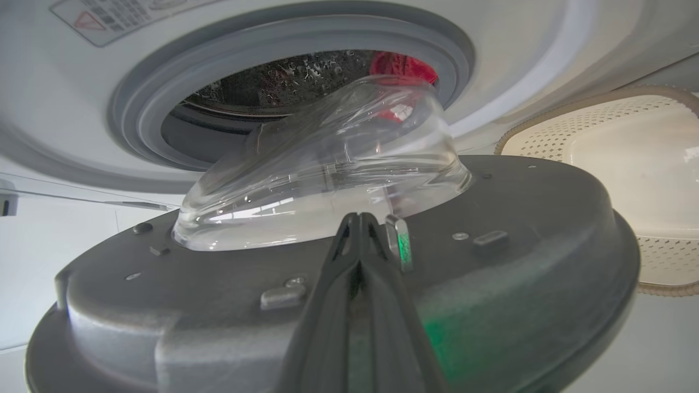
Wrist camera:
Query: Estimate the distance from the camera to the spot at pixel x=92, y=164. Give it in inches.
Result: 10.3 inches.
Query: Estimate the distance from the camera to the spot at pixel x=240, y=28. Give it in inches.
Result: 5.2 inches.
Query: Estimate the distance from the camera to the spot at pixel x=52, y=158. Give it in inches.
Result: 9.1 inches.
Query: Estimate the distance from the camera to the spot at pixel x=645, y=159. Give it in inches.
Result: 13.0 inches.
Query: Estimate the distance from the camera to the spot at pixel x=625, y=174. Give it in inches.
Result: 14.2 inches.
